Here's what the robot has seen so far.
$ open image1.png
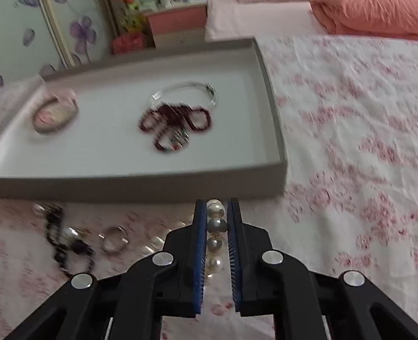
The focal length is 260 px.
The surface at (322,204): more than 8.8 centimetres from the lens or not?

yes

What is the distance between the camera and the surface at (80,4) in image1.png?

144.9 centimetres

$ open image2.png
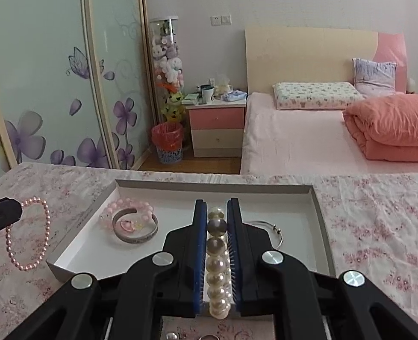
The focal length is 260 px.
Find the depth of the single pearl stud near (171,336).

21.3 centimetres

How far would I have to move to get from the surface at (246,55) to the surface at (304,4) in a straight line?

68.0 centimetres

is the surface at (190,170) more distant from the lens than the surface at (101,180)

yes

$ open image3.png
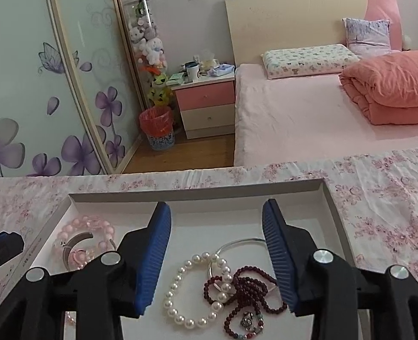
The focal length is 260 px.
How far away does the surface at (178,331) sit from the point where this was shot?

18.8 centimetres

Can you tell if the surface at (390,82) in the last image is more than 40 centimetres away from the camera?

yes

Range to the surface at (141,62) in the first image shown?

31.5 centimetres

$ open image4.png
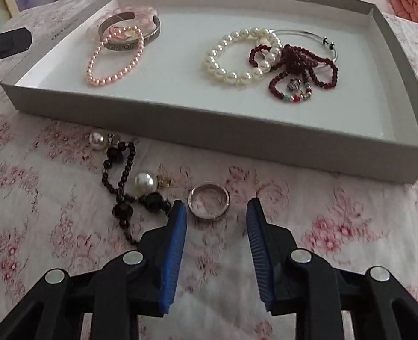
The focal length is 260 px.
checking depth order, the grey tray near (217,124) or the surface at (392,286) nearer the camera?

the surface at (392,286)

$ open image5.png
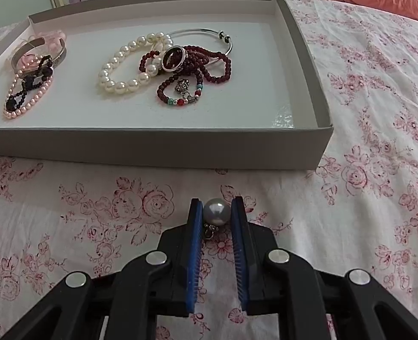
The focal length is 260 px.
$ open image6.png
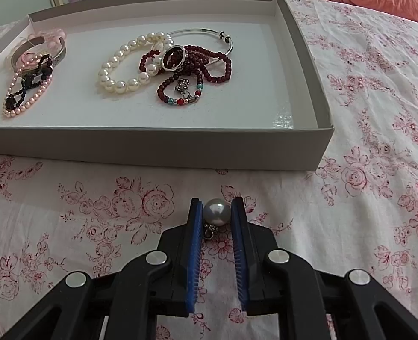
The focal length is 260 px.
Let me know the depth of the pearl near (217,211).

12.1 centimetres

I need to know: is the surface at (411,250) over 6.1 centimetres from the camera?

yes

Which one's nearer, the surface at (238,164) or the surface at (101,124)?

the surface at (238,164)

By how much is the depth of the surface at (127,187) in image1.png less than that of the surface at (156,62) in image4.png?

3.5 centimetres

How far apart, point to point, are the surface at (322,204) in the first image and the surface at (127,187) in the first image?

13.3 centimetres

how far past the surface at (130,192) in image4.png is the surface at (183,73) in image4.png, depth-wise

5.3 centimetres

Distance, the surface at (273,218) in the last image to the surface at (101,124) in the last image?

12.5 centimetres

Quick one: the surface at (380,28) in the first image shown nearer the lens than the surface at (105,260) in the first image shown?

no

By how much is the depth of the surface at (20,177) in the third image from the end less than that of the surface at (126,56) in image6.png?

5.5 centimetres

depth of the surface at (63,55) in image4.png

23.5 centimetres

